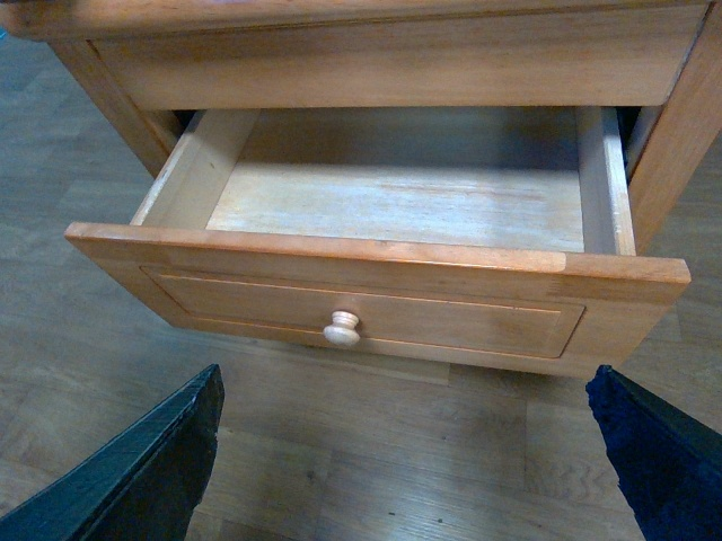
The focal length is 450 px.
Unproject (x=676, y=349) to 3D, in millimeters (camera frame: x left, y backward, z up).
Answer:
(-411, -581, -97)

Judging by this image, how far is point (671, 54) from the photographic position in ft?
0.76

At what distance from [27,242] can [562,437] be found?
1044 millimetres

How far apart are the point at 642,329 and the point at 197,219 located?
1.166ft

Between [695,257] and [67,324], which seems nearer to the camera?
[695,257]

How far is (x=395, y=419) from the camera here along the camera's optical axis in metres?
0.60

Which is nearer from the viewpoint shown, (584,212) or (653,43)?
(653,43)

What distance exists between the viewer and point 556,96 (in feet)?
0.87

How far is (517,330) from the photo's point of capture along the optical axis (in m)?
0.28

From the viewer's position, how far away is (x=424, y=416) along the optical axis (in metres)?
0.60

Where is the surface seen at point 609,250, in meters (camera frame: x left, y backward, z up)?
(-0.153, -0.274, 0.016)

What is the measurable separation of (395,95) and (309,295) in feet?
0.46

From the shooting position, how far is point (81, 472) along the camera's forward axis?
2.61 inches

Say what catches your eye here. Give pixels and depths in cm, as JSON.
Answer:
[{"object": "wooden floor", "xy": [372, 462], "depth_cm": 57.6}, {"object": "round knob", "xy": [341, 327], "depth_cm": 29.8}, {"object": "drawer", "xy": [372, 254], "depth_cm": 24.5}]

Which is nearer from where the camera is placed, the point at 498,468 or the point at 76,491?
the point at 76,491

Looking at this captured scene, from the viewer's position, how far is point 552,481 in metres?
0.53

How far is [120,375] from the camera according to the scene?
0.71 metres

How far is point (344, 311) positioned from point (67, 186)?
0.97 m
